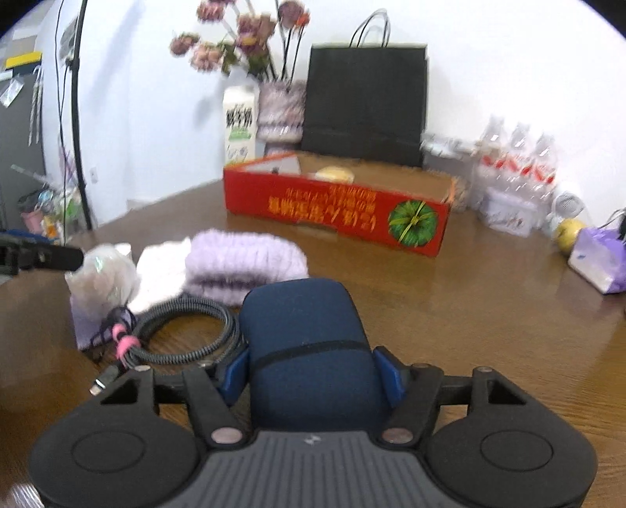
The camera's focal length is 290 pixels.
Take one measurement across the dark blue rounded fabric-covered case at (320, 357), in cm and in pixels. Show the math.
True span ≈ 5.4 cm
Endpoints: (250, 366), (370, 351)
Span in the image = √((370 - 250)² + (366 - 351)²) = 121 px
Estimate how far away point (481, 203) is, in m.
0.499
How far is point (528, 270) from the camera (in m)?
0.320
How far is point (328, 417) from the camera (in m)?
0.103
